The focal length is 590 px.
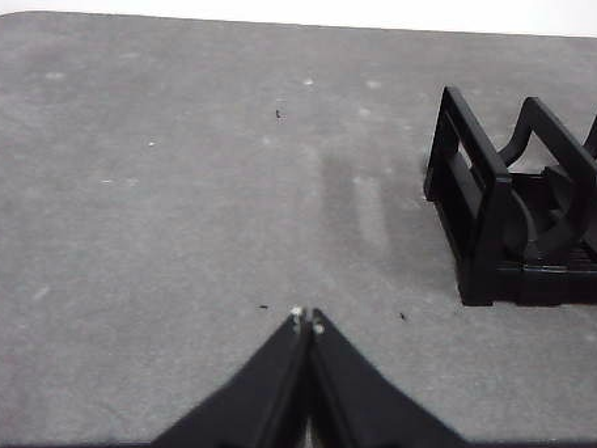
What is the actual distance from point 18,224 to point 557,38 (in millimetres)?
664

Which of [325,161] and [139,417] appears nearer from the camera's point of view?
[139,417]

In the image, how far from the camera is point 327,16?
0.744m

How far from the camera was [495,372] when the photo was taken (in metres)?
0.278

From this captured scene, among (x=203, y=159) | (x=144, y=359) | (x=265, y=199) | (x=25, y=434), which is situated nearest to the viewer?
(x=25, y=434)

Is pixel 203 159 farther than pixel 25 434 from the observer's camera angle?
Yes

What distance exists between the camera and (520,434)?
0.824 ft

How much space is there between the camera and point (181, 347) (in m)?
0.282

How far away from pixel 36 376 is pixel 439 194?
0.856 feet

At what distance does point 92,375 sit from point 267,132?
26.1cm

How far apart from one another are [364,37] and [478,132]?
1.377ft

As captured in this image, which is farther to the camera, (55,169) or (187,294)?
(55,169)

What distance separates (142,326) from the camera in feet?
0.954

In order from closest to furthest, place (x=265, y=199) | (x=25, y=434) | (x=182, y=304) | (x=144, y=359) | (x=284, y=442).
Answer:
(x=284, y=442) < (x=25, y=434) < (x=144, y=359) < (x=182, y=304) < (x=265, y=199)

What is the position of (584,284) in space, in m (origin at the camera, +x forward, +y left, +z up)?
(0.316, -0.152, -0.032)

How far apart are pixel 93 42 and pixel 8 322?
1.405 ft

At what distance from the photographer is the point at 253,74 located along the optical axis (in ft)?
1.911

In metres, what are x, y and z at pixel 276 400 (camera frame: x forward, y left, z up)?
(0.091, 0.003, -0.027)

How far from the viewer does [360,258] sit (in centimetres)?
34.5

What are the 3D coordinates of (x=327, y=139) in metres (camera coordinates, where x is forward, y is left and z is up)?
(0.471, -0.023, 0.067)

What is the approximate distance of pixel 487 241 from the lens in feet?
0.977

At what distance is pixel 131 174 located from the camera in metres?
0.409

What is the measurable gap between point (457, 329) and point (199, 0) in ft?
1.880
